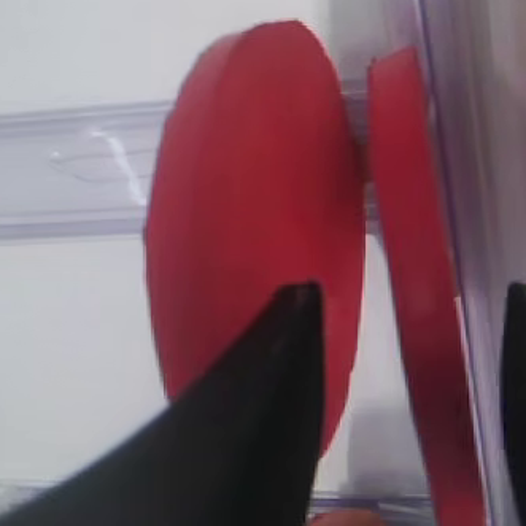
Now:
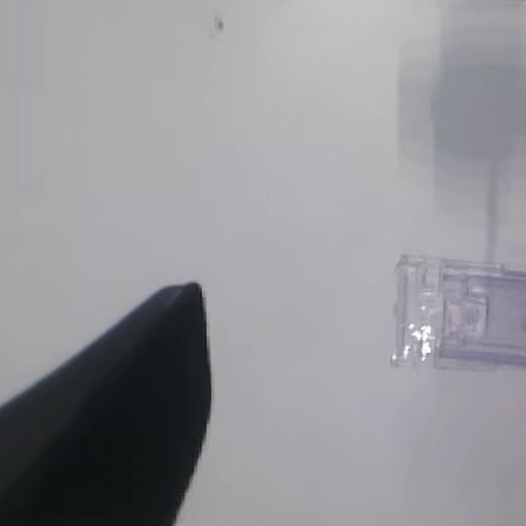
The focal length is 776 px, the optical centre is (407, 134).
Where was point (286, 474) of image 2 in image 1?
out of view
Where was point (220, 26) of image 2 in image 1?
out of view
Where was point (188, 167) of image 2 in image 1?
out of view
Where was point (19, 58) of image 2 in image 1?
out of view
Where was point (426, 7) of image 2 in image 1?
out of view
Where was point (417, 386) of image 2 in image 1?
out of view
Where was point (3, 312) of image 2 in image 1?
out of view
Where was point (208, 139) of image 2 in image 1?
out of view
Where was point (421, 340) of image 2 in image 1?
out of view
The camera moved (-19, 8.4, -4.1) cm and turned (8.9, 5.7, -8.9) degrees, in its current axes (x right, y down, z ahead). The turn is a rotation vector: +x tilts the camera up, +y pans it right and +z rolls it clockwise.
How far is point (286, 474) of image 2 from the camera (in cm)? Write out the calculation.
In image 1: out of view, so can't triangulate
Depth by eye ≈ 29.4 cm
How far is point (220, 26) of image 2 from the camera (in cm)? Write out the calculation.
In image 1: out of view, so can't triangulate
Depth by eye ≈ 25.7 cm
